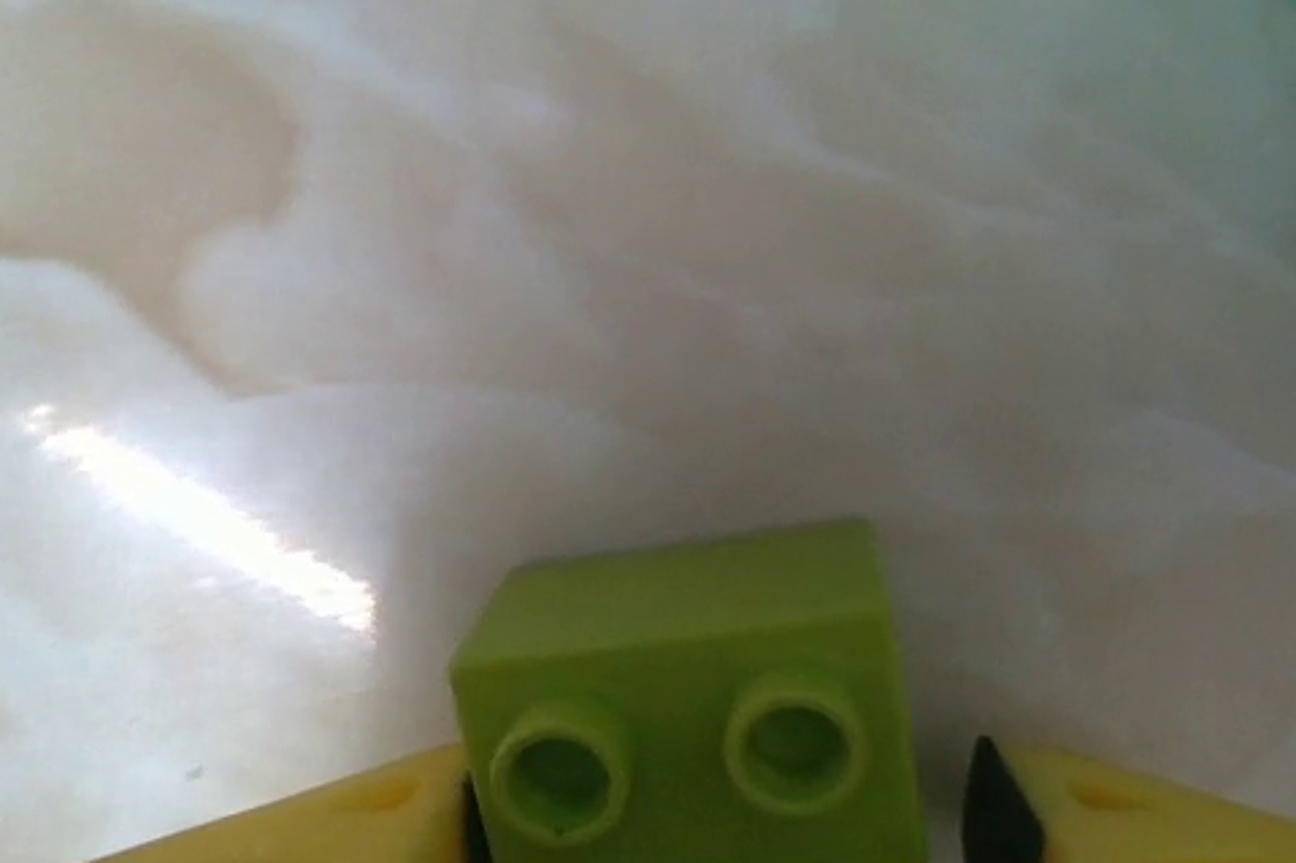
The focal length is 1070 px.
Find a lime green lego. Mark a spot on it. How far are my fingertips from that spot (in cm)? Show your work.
Where the fingertips would meet: at (746, 795), depth: about 9.3 cm
Lime green lego: at (688, 712), depth: about 7.4 cm
Forward = object depth - fingertip depth = 7.4 - 9.3 = -1.9 cm
Right of the fingertips: about -0.4 cm
Down from the fingertips: about -1.3 cm
Total distance = sqrt(forward^2 + right^2 + down^2) = sqrt((-1.9)^2 + (-0.4)^2 + (-1.3)^2) = 2.3 cm
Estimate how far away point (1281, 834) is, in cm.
7.2
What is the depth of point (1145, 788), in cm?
7.9
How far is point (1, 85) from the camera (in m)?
0.086
